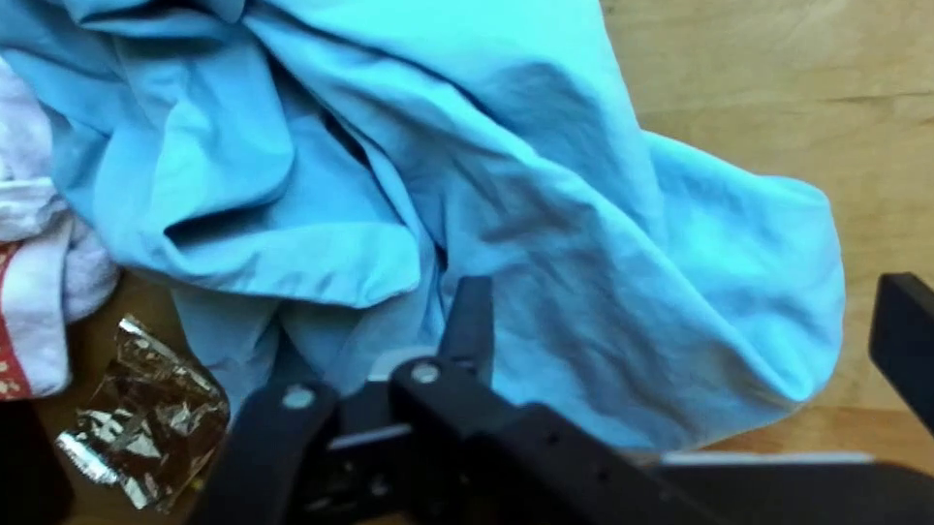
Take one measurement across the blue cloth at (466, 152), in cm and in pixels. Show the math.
Actual size ≈ 30.9 cm
Endpoints: (48, 114), (805, 183)
Apparent size = √((805 − 48)² + (183 − 114)²) = 760 px
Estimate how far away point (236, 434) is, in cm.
10.0
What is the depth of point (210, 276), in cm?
22.9
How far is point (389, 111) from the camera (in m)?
0.253
